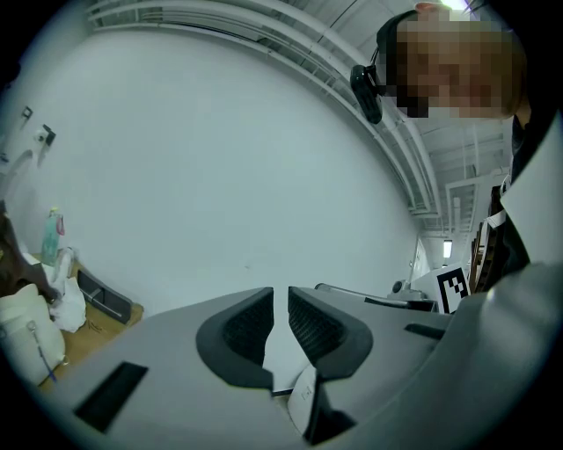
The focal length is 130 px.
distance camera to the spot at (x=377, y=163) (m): 1.28
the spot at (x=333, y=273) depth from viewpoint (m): 0.86
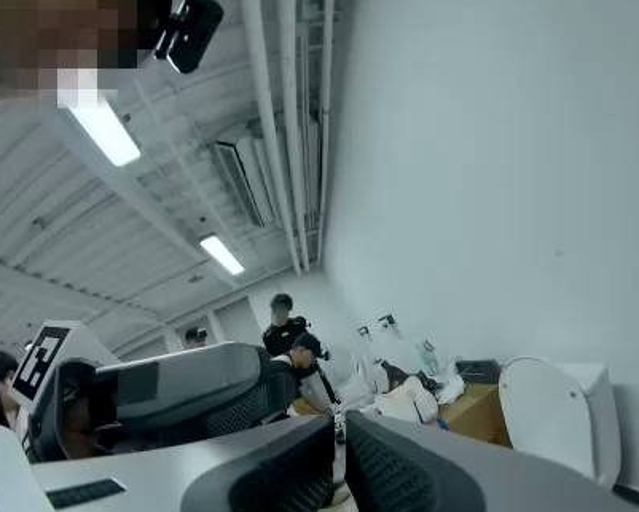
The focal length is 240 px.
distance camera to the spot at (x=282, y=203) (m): 2.55
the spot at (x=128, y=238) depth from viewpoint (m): 2.33
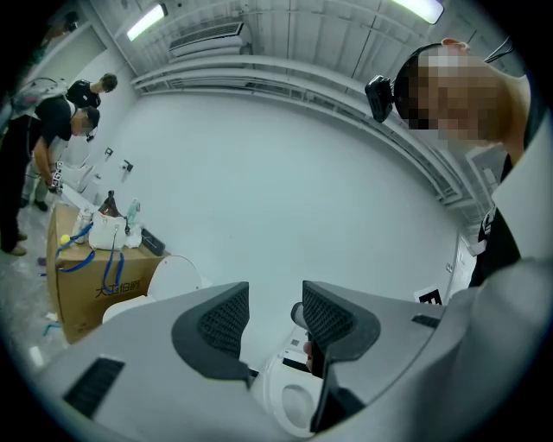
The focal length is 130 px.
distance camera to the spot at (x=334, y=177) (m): 1.08
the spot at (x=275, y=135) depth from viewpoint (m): 1.18
